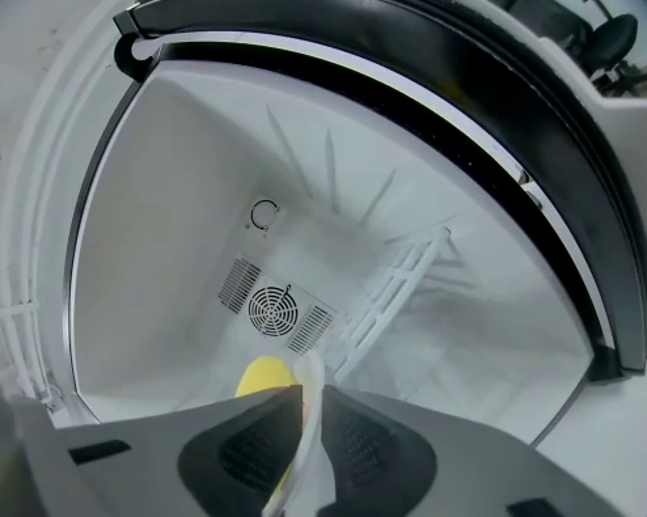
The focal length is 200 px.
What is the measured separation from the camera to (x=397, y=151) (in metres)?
0.086

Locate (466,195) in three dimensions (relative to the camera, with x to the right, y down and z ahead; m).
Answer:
(0.066, -0.031, 0.081)

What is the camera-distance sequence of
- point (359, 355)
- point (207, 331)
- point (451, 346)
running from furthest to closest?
point (207, 331) > point (451, 346) > point (359, 355)

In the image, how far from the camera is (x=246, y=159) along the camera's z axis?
23.0 centimetres

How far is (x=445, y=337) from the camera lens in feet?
0.853

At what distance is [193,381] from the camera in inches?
9.84

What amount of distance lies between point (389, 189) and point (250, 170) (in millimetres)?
210

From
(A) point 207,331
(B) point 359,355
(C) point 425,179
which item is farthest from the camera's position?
(A) point 207,331

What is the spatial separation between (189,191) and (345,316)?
262 millimetres

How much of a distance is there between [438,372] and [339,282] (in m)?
0.194

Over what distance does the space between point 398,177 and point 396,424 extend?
11.6cm

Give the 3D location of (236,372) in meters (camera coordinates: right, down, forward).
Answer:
(-0.158, 0.203, 0.301)

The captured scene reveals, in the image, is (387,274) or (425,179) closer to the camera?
(425,179)

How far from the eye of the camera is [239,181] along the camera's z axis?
25.3cm

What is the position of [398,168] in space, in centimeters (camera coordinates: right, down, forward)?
(3.8, -4.7, 9.6)

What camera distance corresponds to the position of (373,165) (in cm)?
10.8

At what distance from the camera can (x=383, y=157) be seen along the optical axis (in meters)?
0.096

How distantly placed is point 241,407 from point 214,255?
0.274 m

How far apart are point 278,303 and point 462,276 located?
0.242 meters

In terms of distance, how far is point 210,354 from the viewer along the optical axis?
0.996 ft

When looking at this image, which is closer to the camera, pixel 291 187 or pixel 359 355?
pixel 359 355

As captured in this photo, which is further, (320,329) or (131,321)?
(320,329)

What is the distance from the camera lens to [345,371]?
12.2 cm
